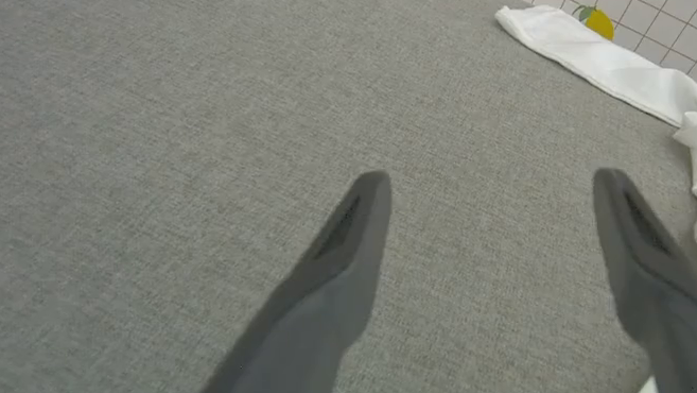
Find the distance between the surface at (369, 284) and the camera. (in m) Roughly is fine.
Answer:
roughly 0.10 metres
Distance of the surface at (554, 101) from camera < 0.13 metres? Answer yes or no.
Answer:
no
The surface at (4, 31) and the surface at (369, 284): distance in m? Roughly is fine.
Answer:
roughly 0.22 metres
